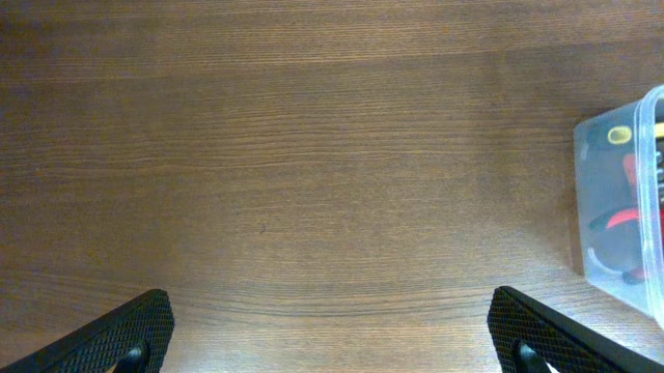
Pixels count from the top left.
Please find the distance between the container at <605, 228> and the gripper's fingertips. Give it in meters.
0.337 m
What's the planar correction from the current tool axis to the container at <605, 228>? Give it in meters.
right by 0.256 m and down by 0.101 m
